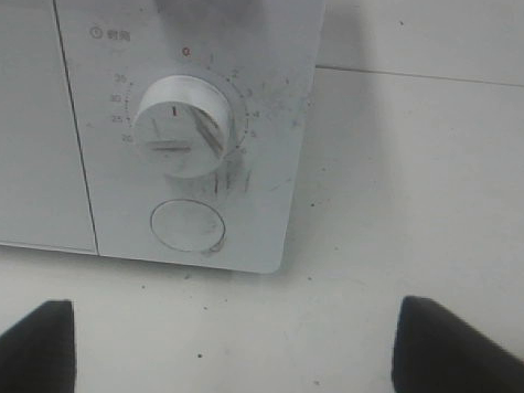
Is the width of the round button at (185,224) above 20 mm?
yes
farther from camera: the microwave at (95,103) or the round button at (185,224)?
round button
